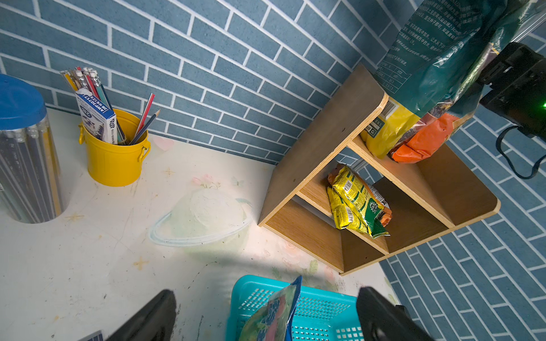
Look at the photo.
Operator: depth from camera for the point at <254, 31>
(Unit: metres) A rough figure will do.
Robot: 0.42 metres.
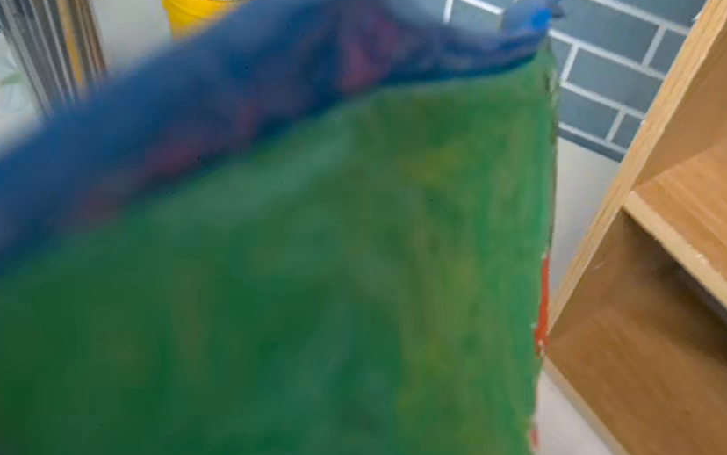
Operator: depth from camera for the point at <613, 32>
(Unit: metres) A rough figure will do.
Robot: 0.55 metres.
